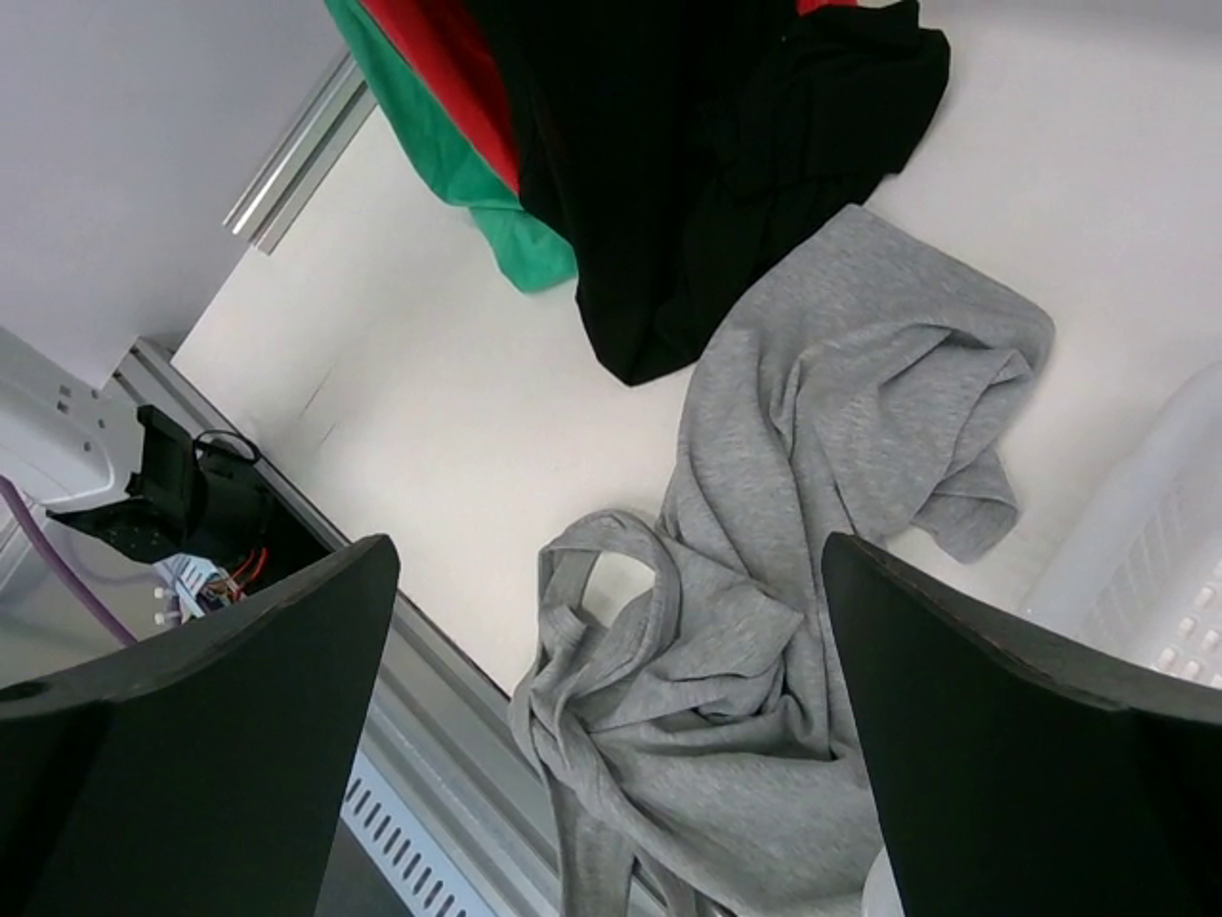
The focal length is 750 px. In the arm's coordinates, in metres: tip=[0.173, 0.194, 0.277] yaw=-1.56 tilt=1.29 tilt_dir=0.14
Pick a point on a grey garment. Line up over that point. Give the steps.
Grey garment: at (690, 734)
Going straight down, the gripper lands at: (820, 674)
Gap right in the picture ≈ -0.064 m
Gap up in the picture ≈ -0.025 m
Picture right, in the arm's axes = (cos(yaw), sin(yaw)) = (cos(-1.56), sin(-1.56)) = (0.011, -1.000)
Picture up, in the arm's axes = (-sin(yaw), cos(yaw)) = (1.000, 0.011)
Move = gap right * picture right + gap up * picture up = -0.064 * (0.011, -1.000) + (-0.025) * (1.000, 0.011) = (-0.026, 0.064) m
Goal = tip + move = (0.173, 0.194) + (-0.026, 0.064) = (0.147, 0.258) m
Distance to move = sqrt((-0.026)^2 + 0.064^2) = 0.069 m
Lined up before the move (within 0.02 m)? 0.069 >= 0.02, so no
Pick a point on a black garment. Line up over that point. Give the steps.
Black garment: at (694, 132)
Going straight down, the gripper lands at: (820, 674)
Gap right in the picture ≈ -0.033 m
Gap up in the picture ≈ 0.301 m
Picture right, in the arm's axes = (cos(yaw), sin(yaw)) = (cos(-1.56), sin(-1.56)) = (0.011, -1.000)
Picture up, in the arm's axes = (-sin(yaw), cos(yaw)) = (1.000, 0.011)
Move = gap right * picture right + gap up * picture up = -0.033 * (0.011, -1.000) + 0.301 * (1.000, 0.011) = (0.301, 0.036) m
Goal = tip + move = (0.173, 0.194) + (0.301, 0.036) = (0.474, 0.230) m
Distance to move = sqrt(0.301^2 + 0.036^2) = 0.303 m
Lined up before the move (within 0.02 m)? 0.303 >= 0.02, so no
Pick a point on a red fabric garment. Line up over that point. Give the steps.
Red fabric garment: at (434, 33)
Going straight down, the gripper lands at: (820, 674)
Gap right in the picture ≈ -0.143 m
Gap up in the picture ≈ 0.326 m
Picture right, in the arm's axes = (cos(yaw), sin(yaw)) = (cos(-1.56), sin(-1.56)) = (0.011, -1.000)
Picture up, in the arm's axes = (-sin(yaw), cos(yaw)) = (1.000, 0.011)
Move = gap right * picture right + gap up * picture up = -0.143 * (0.011, -1.000) + 0.326 * (1.000, 0.011) = (0.324, 0.147) m
Goal = tip + move = (0.173, 0.194) + (0.324, 0.147) = (0.497, 0.341) m
Distance to move = sqrt(0.324^2 + 0.147^2) = 0.356 m
Lined up before the move (within 0.02 m)? 0.356 >= 0.02, so no
